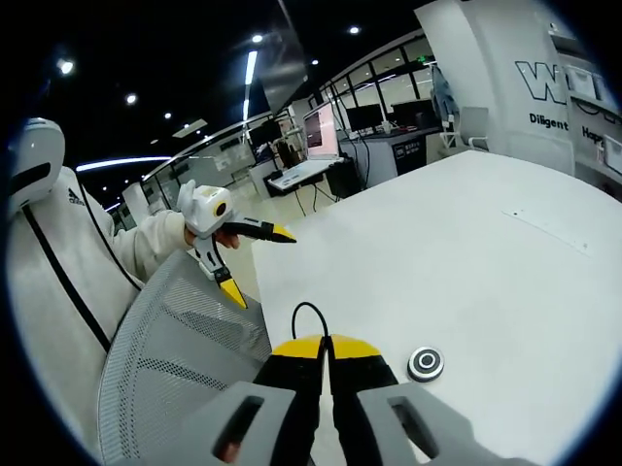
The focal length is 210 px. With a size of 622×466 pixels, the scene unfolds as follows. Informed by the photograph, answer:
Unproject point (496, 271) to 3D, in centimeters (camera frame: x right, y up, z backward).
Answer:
(28.8, -5.4, -24.4)

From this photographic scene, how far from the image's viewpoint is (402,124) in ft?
7.847

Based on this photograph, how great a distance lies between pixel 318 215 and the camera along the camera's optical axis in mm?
645

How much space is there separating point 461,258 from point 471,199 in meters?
0.258

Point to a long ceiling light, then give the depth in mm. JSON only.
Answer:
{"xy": [250, 68], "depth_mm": 2167}

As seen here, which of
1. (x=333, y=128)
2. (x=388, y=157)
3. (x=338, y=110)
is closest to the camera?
(x=333, y=128)

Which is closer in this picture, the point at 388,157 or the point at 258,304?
the point at 258,304

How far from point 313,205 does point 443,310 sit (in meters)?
2.804

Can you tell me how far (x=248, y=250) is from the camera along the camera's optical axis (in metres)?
2.419

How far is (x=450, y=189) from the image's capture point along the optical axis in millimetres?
525

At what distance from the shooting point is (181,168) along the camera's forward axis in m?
4.625

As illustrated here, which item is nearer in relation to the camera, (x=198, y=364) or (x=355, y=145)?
(x=198, y=364)

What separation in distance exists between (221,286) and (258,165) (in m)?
3.983

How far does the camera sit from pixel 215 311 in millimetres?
283

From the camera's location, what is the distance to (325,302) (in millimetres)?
332

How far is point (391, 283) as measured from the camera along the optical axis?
318mm

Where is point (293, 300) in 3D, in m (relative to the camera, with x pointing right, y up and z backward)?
(-0.050, -0.112, -0.358)

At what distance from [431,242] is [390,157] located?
1941 millimetres
